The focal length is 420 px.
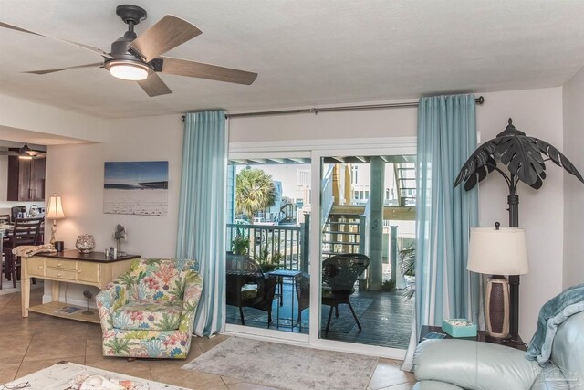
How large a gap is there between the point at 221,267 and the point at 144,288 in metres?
0.79

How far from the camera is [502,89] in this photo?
3520 millimetres

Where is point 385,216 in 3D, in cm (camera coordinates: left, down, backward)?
(-90, 20, -402)

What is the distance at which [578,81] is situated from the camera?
302 centimetres

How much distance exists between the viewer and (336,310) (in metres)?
4.21

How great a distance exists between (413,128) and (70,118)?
3781 millimetres

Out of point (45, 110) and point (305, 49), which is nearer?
point (305, 49)

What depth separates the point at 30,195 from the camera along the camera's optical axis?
8.72 metres

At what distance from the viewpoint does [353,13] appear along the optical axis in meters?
2.19

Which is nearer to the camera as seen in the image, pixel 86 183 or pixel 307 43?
pixel 307 43

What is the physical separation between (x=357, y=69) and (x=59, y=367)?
9.02 ft

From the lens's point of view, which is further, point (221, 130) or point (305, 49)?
point (221, 130)

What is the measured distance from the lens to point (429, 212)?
3.68 meters

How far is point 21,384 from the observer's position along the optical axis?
7.29 ft

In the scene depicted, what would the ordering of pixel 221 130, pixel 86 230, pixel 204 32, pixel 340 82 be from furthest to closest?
pixel 86 230 → pixel 221 130 → pixel 340 82 → pixel 204 32

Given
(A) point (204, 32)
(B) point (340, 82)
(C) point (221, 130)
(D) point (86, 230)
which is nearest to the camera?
(A) point (204, 32)

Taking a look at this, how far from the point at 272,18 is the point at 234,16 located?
0.67 ft

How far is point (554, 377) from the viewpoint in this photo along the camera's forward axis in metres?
1.82

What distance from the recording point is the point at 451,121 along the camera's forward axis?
361 centimetres

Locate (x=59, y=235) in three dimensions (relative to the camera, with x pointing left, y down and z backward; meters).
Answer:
(3.06, 0.53, -5.52)

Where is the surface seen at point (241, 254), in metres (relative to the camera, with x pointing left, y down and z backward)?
(0.56, 0.65, -4.60)

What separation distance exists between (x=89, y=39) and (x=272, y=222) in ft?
8.12

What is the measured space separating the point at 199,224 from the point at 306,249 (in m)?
1.18
